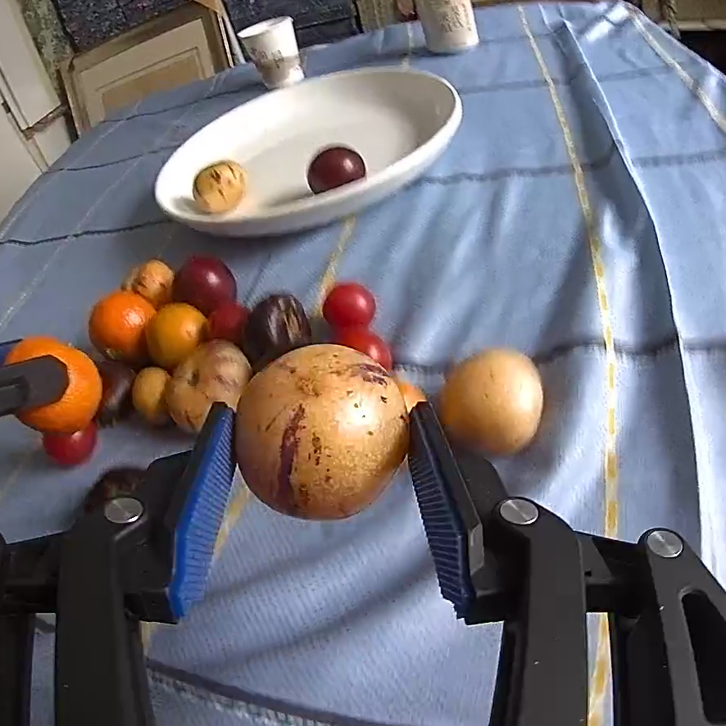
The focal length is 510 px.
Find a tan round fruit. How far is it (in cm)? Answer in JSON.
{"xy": [322, 419], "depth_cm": 10.7}
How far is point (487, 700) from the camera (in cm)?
11.1
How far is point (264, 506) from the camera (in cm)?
19.4
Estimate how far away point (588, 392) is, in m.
0.18
